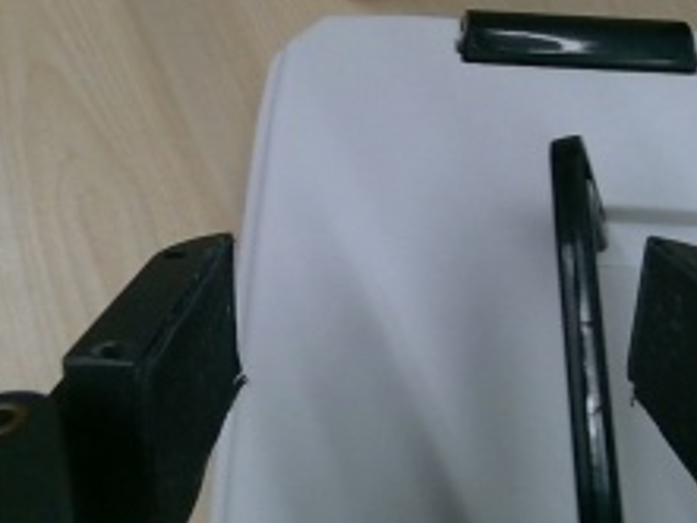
Operator: Tell me how far into the scene the black latch located at [575, 39] sits, measured from the camera. Round it.
Robot: 19 cm
Operator: Tell me how far into the scene point [534, 231] sits, measured from the camera. Round it.
Robot: 17 cm
Operator: Tell me how far into the scene the black handle located at [581, 373] sits, measured from the camera. Round it.
Robot: 13 cm
Operator: Tell me how far into the scene point [405, 360] sits, measured from the camera. Round it.
Robot: 16 cm
Operator: Tell me how far into the scene point [48, 332] sits, measured from the camera. Round it.
Robot: 19 cm
